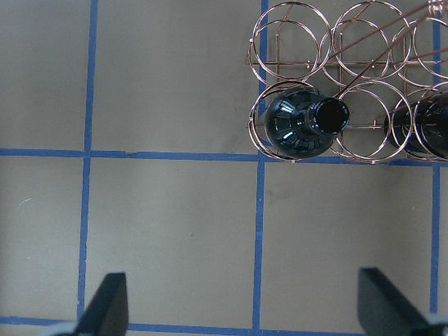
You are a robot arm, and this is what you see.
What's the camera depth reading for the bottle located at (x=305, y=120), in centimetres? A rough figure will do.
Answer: 30
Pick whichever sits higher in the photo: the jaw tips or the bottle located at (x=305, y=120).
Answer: the bottle located at (x=305, y=120)
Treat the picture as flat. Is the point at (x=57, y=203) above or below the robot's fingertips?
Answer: above
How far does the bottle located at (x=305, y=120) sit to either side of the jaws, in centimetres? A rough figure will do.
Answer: right 6
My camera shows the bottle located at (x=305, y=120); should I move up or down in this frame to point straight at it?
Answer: up
